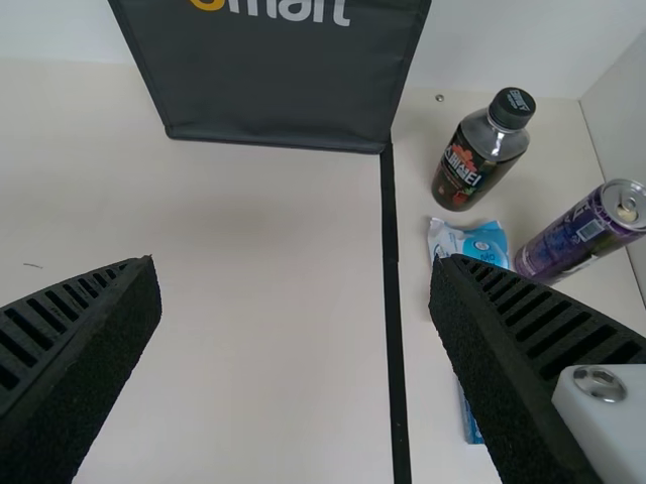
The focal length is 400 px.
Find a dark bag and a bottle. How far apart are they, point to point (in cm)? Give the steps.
Dark bag: pixel (279, 73), depth ≈ 42.8 cm
Bottle: pixel (490, 140), depth ≈ 40.2 cm
Gap in the image plane ≈ 23.2 cm
Depth gap = 42.8 - 40.2 = 2.6 cm
Straight-line distance = √(gap in the image plane² + depth gap²) = √(23.2² + 2.6²) = 23.3 cm
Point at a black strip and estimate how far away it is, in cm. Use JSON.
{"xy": [387, 161], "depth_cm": 53.7}
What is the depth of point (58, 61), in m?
0.564
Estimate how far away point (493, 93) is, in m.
0.607
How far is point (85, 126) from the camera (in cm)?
51.9
